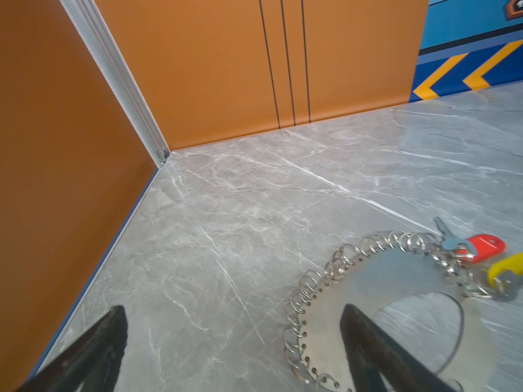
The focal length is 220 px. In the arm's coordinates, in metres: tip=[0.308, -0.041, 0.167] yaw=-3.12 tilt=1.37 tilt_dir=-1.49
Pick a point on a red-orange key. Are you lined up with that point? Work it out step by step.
Red-orange key: at (489, 245)
Where the gripper would land if lowered vertically: below the image
Offset right in the image ≈ 0.233 m
Offset up in the image ≈ 0.098 m
Image right, in the arm's axes = (cos(yaw), sin(yaw)) = (cos(-3.12), sin(-3.12)) = (-1.000, -0.022)
Image up, in the arm's axes = (-sin(yaw), cos(yaw)) = (0.022, -1.000)
Move = offset right * image right + offset up * image up = 0.233 * (-1.000, -0.022) + 0.098 * (0.022, -1.000) = (-0.231, -0.103) m
Target = tip + move = (0.308, -0.041) + (-0.231, -0.103) = (0.077, -0.144) m
Length of the move = sqrt((-0.231)^2 + (-0.103)^2) = 0.253 m
Lined up (within 0.02 m)? 0.253 >= 0.02, so no
